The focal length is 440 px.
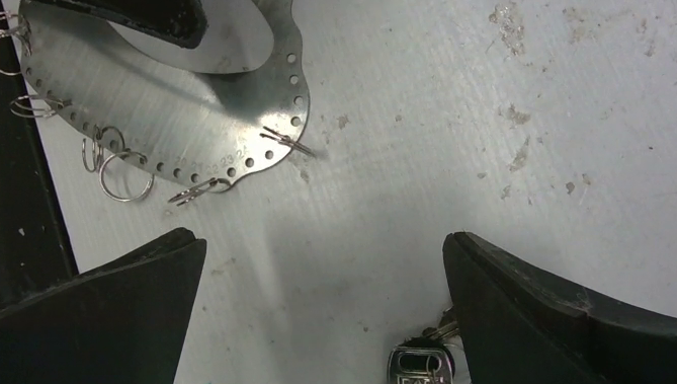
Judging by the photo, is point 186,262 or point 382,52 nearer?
point 186,262

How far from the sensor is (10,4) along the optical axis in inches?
9.06

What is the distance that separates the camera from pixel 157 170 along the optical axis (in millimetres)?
206

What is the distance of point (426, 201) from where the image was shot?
0.579 ft

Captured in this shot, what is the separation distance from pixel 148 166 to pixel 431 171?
5.19 inches

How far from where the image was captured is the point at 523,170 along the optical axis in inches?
6.61

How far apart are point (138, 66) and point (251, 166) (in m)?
0.079

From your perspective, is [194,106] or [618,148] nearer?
[618,148]

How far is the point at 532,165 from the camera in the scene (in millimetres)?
167

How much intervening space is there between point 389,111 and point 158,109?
110 millimetres

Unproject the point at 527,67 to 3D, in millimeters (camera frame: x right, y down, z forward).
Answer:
(72, -48, 168)

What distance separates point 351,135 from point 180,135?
82 millimetres

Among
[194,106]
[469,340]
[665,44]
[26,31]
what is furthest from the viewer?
[26,31]

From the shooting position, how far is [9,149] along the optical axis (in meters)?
0.227

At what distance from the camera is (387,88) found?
0.594 feet

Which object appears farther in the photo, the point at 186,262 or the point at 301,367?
the point at 301,367

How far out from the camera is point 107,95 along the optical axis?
0.214 meters

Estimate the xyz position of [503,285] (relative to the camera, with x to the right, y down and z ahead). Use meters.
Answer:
(0.038, 0.021, 0.101)

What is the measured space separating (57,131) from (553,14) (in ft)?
0.774

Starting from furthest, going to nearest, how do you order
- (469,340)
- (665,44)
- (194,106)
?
1. (194,106)
2. (665,44)
3. (469,340)

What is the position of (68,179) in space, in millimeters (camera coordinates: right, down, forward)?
(-137, -6, 219)

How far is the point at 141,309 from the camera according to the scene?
4.03 inches

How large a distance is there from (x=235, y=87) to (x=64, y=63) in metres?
0.099
